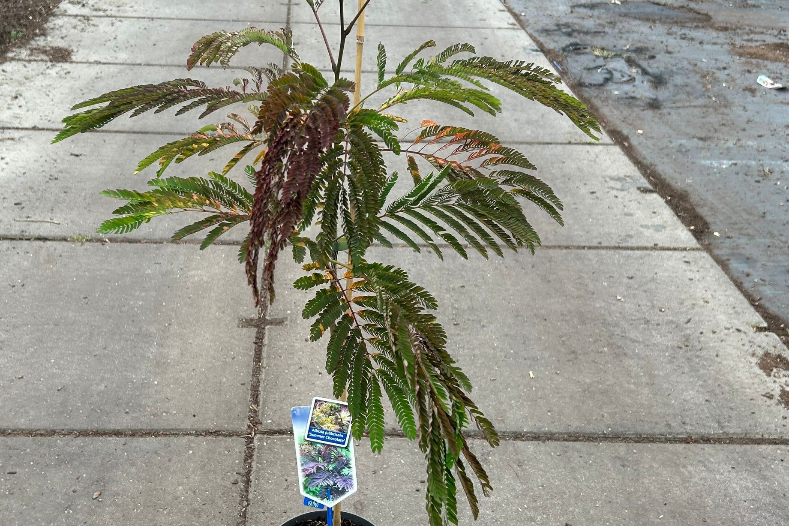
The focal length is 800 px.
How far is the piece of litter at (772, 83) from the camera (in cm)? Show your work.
Endpoints: (758, 75), (784, 89)
Real span: about 29.7 cm
Span in pixels = sqrt((784 - 758)^2 + (89 - 75)^2) = 30 px
Distance from the camera = focal length * real span / span in pixels = 800 * 29.7 / 30 = 792.0 cm
